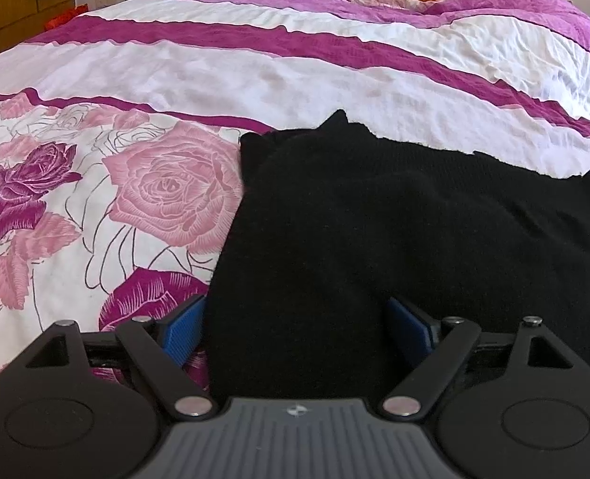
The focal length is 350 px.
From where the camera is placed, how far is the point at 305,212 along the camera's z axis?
18.7cm

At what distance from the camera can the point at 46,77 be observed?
1.015ft

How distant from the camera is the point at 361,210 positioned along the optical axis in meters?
0.195

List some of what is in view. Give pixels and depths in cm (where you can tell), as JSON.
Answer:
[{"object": "bed", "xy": [251, 64], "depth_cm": 36.4}, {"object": "black knit garment", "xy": [393, 253]}]

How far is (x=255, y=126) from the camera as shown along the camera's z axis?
0.275 meters

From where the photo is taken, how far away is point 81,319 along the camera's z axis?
0.137 meters

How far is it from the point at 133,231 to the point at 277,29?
514mm

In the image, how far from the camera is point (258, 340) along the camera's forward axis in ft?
0.447

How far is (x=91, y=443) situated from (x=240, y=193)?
0.595 feet

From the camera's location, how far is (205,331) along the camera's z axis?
0.440ft

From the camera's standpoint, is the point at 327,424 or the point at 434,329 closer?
the point at 327,424

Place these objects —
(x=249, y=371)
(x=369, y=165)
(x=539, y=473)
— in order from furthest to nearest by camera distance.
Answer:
1. (x=369, y=165)
2. (x=249, y=371)
3. (x=539, y=473)

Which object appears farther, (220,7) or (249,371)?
(220,7)

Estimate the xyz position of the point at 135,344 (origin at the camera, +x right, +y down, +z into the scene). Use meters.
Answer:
(-0.042, 0.028, 0.083)

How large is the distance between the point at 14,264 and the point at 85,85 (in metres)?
0.245

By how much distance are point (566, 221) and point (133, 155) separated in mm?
331

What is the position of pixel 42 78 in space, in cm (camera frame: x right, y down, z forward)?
(-30.9, -19.0, 31.2)

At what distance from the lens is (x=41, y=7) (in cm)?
135.6
